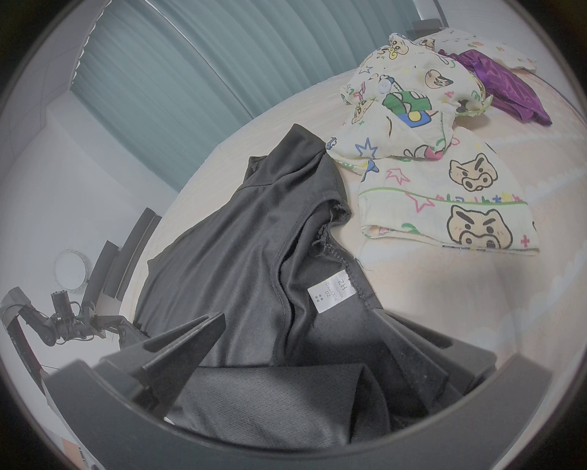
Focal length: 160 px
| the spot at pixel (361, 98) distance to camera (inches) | 6 |
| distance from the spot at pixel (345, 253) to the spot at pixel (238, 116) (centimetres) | 169 |
